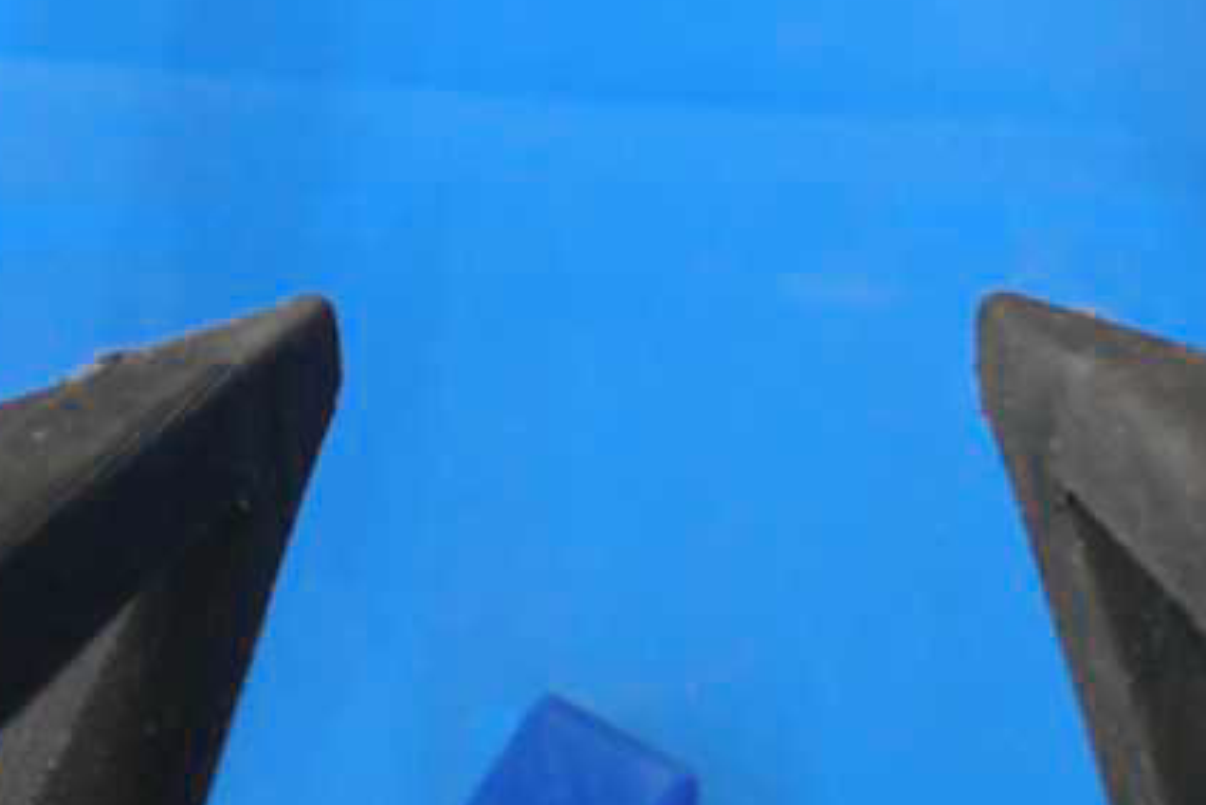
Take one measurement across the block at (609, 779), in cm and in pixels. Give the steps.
Actual span: about 4.4 cm
Edge pixels: (482, 779), (698, 779)
Span in pixels = 698 - 482 = 216 px
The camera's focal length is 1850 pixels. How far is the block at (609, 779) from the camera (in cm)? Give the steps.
Distance from the camera = focal length * actual span / span in pixels = 1850 * 4.4 / 216 = 37.7 cm
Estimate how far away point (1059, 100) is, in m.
0.55
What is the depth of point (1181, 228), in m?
0.52
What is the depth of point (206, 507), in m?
0.13
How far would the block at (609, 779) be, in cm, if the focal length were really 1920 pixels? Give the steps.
Distance from the camera = focal length * actual span / span in pixels = 1920 * 4.4 / 216 = 39.1 cm
